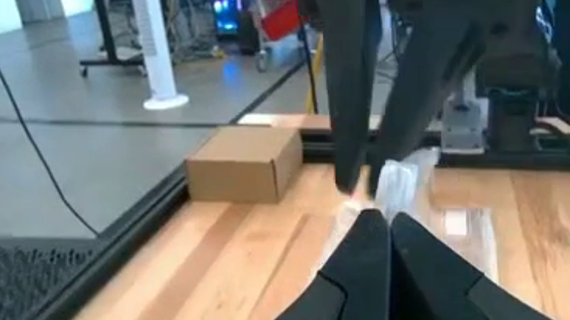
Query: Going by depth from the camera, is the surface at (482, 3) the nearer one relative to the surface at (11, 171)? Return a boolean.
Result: True
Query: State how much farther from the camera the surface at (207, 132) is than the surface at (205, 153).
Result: 232.5 cm
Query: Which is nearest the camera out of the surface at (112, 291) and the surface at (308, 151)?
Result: The surface at (112, 291)
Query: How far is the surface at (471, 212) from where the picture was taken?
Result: 49.6 cm
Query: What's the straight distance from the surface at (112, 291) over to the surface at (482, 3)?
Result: 40.1 cm
